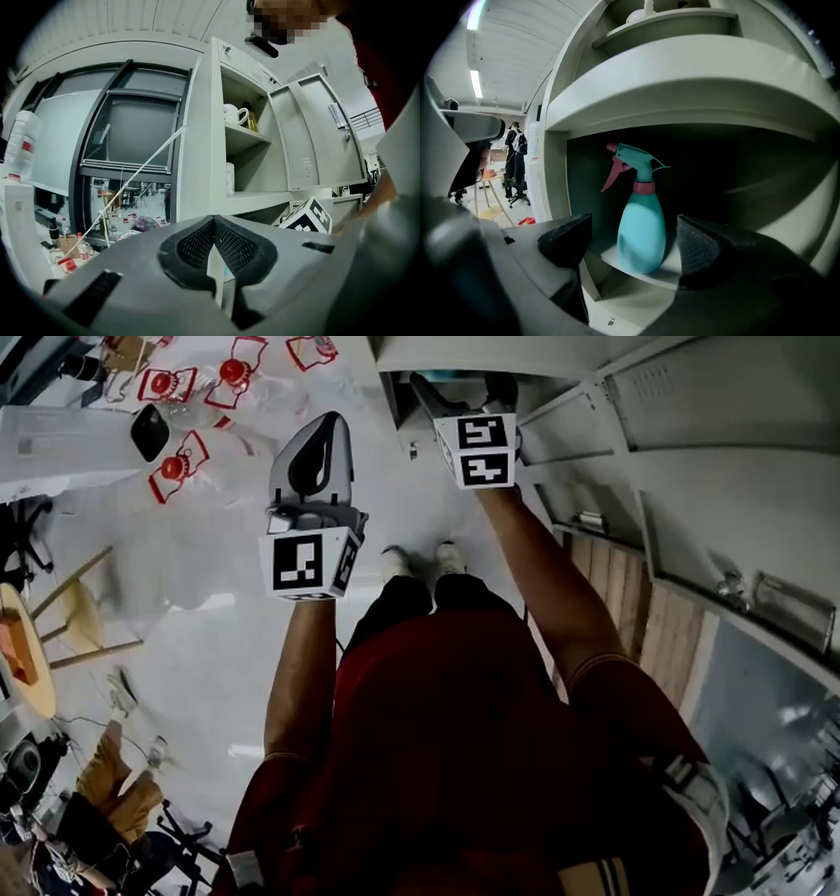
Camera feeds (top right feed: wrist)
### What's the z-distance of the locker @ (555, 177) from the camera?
Approx. 3.7 inches

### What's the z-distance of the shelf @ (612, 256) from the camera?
Approx. 5.8 inches

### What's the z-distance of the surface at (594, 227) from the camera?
Approx. 6.4 inches

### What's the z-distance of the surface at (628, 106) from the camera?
Approx. 1.9 inches

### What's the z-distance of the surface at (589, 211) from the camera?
Approx. 5.7 inches

